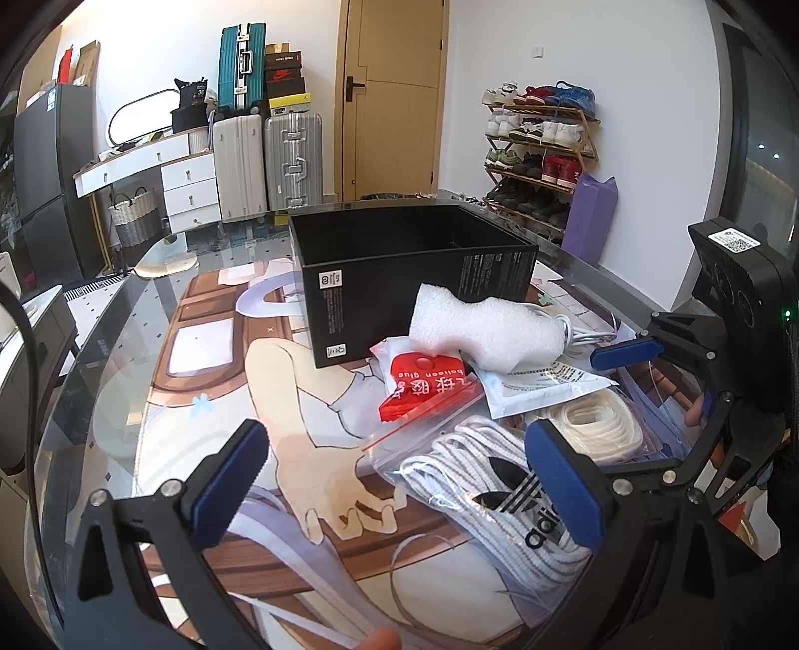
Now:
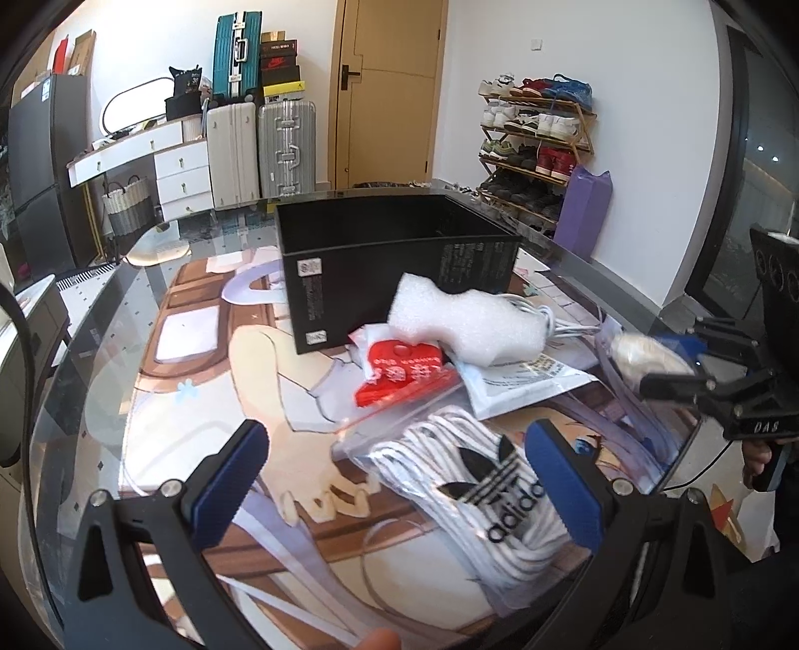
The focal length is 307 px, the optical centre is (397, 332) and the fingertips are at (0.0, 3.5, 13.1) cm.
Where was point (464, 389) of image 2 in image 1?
[485, 396]
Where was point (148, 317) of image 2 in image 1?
[156, 329]
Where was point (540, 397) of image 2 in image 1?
[558, 400]
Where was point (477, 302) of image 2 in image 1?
[495, 310]
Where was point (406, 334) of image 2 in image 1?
[427, 346]
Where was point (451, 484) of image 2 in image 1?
[485, 494]
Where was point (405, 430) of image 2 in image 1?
[434, 443]
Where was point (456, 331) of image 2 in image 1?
[477, 340]
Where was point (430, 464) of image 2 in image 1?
[463, 476]
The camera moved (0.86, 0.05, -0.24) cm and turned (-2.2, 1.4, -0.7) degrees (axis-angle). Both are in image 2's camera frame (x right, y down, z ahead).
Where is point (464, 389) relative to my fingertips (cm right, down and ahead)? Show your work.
In image 1: (485, 396)
Lens distortion: too large to triangulate
Depth by eye ≈ 17.1 cm
Right of the camera = (x − centre x) × depth ÷ focal length = (464 − 397) × 17.1 ÷ 307 = 3.7 cm
Down from the camera = (y − centre y) × depth ÷ focal length = (389 − 332) × 17.1 ÷ 307 = 3.2 cm
Offset = (right, down, depth) − fingertips = (3.7, 3.2, 17.1) − (0.0, 3.5, 13.1) = (3.7, -0.3, 4.0) cm
Between the fingers? no
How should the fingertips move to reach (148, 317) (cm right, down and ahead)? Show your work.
In image 1: (156, 329)
Lens distortion: too large to triangulate
Depth by eye ≈ 22.4 cm
Right of the camera ≈ -24.1 cm
Down from the camera ≈ -1.5 cm
Offset = (right, down, depth) − fingertips = (-24.1, -1.5, 22.4) − (0.0, 3.5, 13.1) = (-24.1, -5.0, 9.3) cm
Between the fingers? no
